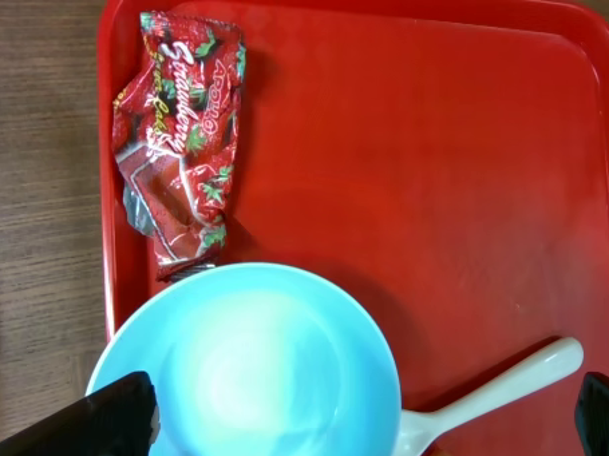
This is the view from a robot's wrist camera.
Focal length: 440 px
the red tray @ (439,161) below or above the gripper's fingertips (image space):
above
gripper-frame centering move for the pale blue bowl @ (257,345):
54 mm left, 67 mm down
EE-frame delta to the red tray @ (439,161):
40 mm right, 4 mm up, 173 mm forward
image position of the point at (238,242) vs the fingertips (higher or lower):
higher
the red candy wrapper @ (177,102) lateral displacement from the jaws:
88 mm left
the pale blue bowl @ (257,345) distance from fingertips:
129 mm
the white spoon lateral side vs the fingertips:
right
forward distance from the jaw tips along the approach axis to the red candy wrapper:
136 mm
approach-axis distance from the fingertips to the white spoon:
121 mm
